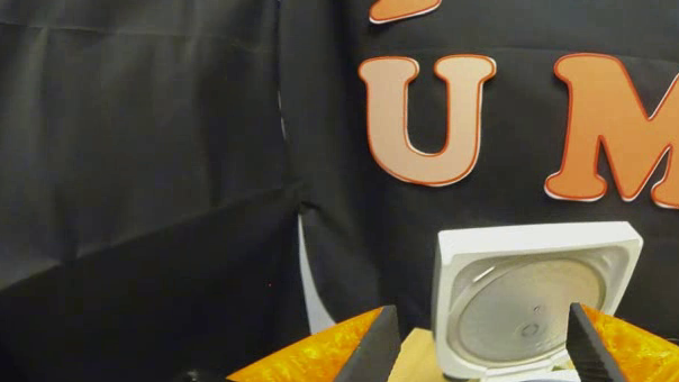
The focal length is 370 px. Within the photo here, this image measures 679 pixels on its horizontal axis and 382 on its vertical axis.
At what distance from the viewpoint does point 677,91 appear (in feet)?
1.290

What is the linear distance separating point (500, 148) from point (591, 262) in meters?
0.375

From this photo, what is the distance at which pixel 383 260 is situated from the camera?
91.1 cm

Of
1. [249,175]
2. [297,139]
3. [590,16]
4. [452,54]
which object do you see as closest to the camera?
[590,16]

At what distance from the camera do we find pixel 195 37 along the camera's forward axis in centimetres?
66.0

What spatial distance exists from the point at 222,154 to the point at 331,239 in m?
0.390

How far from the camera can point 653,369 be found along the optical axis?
63mm

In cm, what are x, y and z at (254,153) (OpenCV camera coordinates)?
(-20.4, -9.3, 82.9)

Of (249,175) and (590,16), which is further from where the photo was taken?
(249,175)

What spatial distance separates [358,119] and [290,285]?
53.2cm

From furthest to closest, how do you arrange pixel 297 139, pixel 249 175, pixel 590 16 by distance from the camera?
pixel 297 139
pixel 249 175
pixel 590 16

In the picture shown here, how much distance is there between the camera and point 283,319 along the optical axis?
94.2 cm

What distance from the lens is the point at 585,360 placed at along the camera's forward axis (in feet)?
0.308

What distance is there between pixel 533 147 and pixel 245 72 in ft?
2.181

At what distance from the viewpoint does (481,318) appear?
0.332m

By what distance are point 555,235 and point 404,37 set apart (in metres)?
0.586

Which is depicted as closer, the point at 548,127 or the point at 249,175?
the point at 548,127

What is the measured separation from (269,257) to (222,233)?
6.91 inches

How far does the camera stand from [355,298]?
0.987 m

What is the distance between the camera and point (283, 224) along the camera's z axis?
919mm

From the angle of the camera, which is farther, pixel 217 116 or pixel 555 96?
pixel 217 116

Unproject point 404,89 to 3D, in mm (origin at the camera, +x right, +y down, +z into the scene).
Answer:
(127, -242, 718)

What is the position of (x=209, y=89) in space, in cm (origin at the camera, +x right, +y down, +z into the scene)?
(-29.4, -22.6, 70.8)
